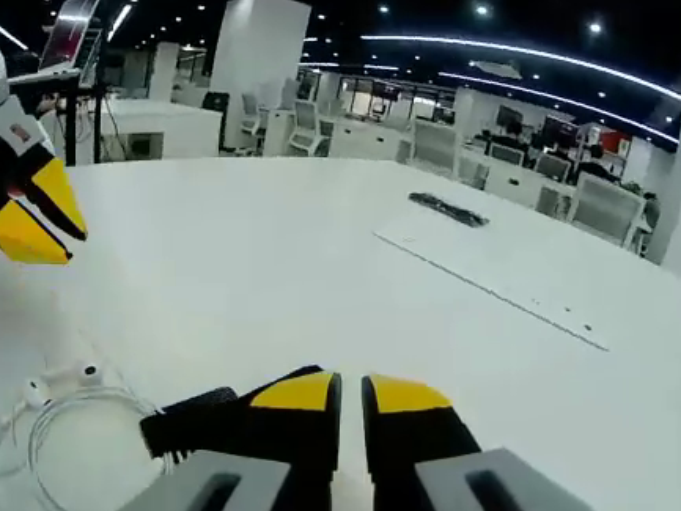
distance camera the spot at (x=620, y=323)
I need it in centimeters.
About 28cm.
Measure how far the spot at (x=474, y=38) and the spot at (x=401, y=165) are from each other. I need it in centimeters.
About 454cm, straight-line.
What is the distance between the spot at (x=387, y=44) and the spot at (x=71, y=200), measured point to point (centimeters)?
Looks like 601cm.
What's the depth to the spot at (x=401, y=165) (centimeters)?
It's about 101cm away.
